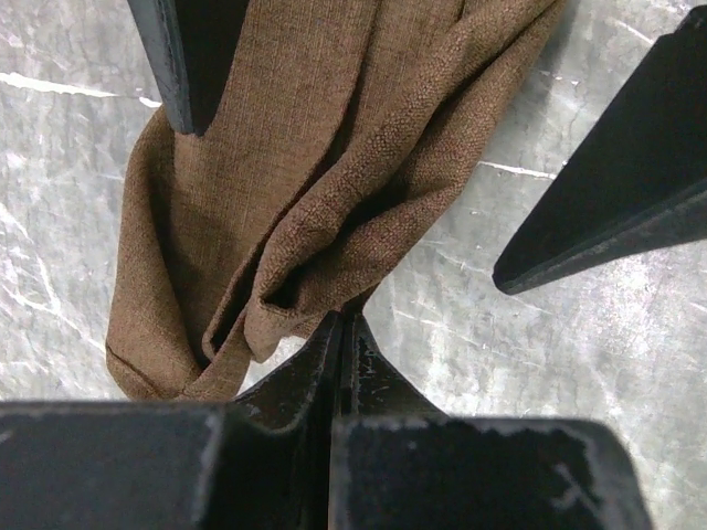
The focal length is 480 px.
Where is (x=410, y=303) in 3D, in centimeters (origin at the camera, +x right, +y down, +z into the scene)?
(2.4, 1.6, 20.0)

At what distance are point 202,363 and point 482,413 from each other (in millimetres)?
122

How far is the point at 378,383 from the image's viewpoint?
89 mm

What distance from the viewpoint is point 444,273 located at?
19.5cm

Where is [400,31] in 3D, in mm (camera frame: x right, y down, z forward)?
(17, -86, 176)

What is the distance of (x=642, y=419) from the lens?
187 mm

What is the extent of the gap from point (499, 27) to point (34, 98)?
20.8 cm

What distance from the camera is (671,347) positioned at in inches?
7.05

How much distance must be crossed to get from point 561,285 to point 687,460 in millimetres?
89

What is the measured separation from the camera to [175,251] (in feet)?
0.664

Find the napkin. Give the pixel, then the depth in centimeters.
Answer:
(264, 188), 19.9 centimeters

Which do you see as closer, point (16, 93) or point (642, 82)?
point (642, 82)

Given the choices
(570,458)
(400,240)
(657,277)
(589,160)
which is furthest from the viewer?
(657,277)

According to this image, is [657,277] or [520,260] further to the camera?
[657,277]

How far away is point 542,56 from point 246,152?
119 mm

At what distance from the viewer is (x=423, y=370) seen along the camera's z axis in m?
0.205

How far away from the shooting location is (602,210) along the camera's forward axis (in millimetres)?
95

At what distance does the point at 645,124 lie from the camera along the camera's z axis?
9.4cm

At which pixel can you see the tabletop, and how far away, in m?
(607, 364), 0.186 m
